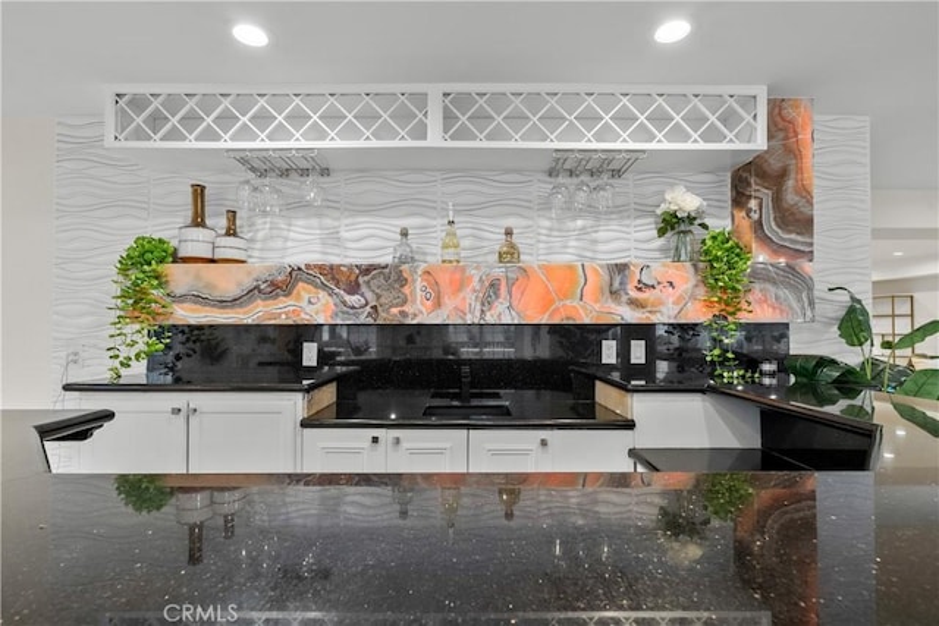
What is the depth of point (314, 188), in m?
2.66
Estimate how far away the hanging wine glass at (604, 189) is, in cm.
267.2
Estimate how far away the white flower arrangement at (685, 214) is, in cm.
276.0
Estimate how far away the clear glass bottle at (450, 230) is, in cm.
277.1
